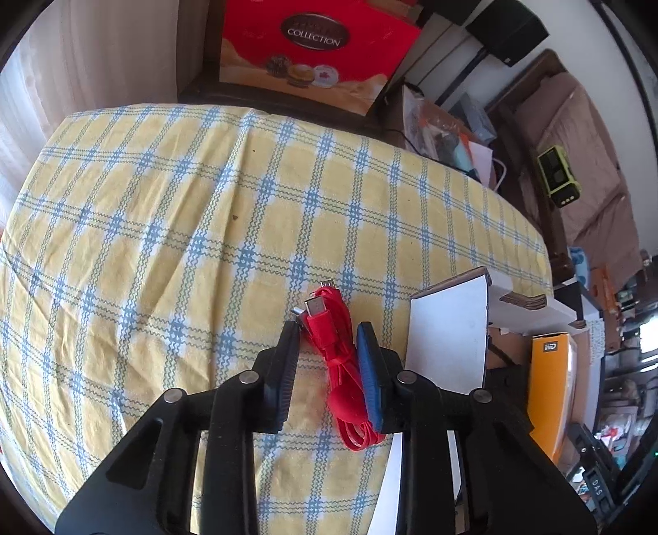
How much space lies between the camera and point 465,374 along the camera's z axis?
0.093 m

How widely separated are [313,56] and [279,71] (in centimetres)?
7.4

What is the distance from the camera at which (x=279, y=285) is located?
134 mm

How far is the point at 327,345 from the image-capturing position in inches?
4.56

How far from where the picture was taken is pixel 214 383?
107 mm

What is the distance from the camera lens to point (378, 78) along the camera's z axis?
380mm

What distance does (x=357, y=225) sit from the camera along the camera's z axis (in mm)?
161

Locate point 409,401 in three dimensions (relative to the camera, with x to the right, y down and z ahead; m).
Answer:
(0.026, 0.043, 0.069)

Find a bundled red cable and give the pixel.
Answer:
(344, 405)

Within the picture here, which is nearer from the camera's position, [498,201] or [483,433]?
[483,433]

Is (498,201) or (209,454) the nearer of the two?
(209,454)

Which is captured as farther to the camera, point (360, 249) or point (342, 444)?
point (360, 249)

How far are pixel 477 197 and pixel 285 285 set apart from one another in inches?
8.39

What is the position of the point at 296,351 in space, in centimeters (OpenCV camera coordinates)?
(-1.3, 3.7, 10.4)

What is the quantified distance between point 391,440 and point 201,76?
64.7 cm

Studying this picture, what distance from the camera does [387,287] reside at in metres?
0.155

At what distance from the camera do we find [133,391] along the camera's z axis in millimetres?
88

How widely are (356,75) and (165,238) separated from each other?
1.498 ft
